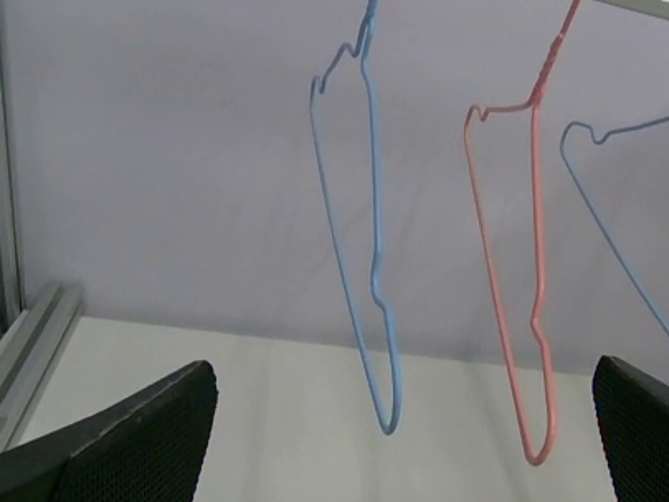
So how far away from us is the spot at (132, 365) in this picture in meters? Return JSON.

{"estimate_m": 0.754}

Which lies at a shorter distance from the camera: the spot at (73, 33) or the spot at (316, 374)? Return JSON.

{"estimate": "spot at (73, 33)"}

quick q: the spot at (81, 197) under 0.5 m from the cam? Return JSON.

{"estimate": false}

Checking: how far is the spot at (81, 370) from my camera right now in meters? Return JSON.

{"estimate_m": 0.733}

camera to the spot at (653, 187) distance pls
Report lengths in meters. Return JSON.

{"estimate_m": 0.771}

what is distance of the spot at (93, 299) to the camera
Report lengths in meters. Return JSON.

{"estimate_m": 0.822}

